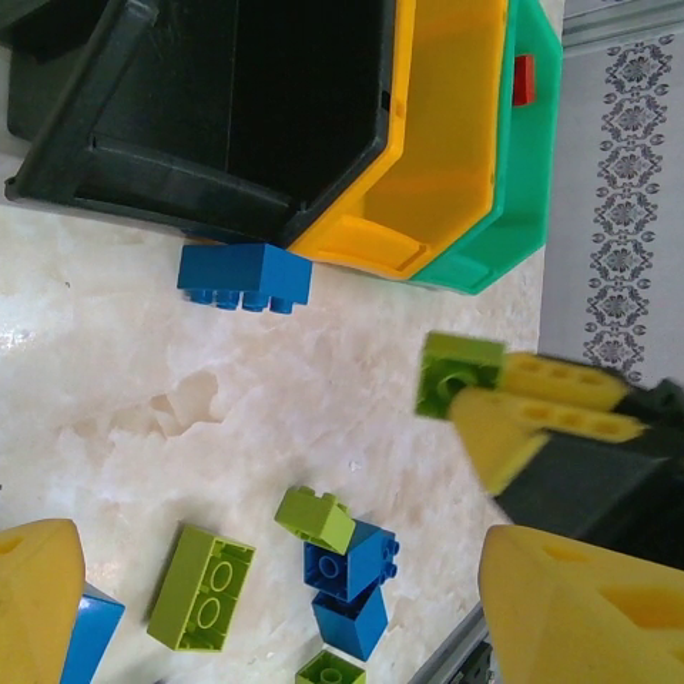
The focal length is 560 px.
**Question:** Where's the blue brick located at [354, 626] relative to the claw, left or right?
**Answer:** right

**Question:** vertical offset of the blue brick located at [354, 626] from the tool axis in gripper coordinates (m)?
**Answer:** down by 0.224

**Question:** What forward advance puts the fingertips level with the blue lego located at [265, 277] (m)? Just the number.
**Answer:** 0.137

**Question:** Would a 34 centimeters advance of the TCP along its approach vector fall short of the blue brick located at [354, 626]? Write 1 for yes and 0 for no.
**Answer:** 0

